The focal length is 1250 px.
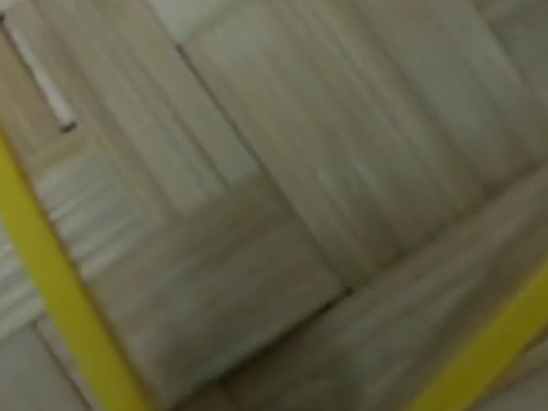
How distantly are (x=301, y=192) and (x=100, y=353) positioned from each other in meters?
0.028

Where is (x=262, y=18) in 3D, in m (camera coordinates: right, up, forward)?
(-0.001, 0.020, 0.132)

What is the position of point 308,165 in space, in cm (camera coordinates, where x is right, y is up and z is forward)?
(0.4, 0.4, 13.3)

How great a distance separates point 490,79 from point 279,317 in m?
0.033

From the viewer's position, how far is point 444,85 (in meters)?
0.132

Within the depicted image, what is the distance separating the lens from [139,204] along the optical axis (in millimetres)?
133

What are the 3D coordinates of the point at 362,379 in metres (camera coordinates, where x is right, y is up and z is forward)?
(0.009, -0.019, 0.134)

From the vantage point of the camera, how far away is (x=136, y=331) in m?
0.134

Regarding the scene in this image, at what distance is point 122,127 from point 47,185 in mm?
10

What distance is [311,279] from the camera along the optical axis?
0.437ft

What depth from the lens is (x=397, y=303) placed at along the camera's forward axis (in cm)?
13.3

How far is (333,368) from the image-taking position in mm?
134

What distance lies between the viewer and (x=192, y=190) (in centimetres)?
13.3

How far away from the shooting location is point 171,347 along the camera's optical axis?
13.4 centimetres

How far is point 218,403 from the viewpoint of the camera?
135 millimetres
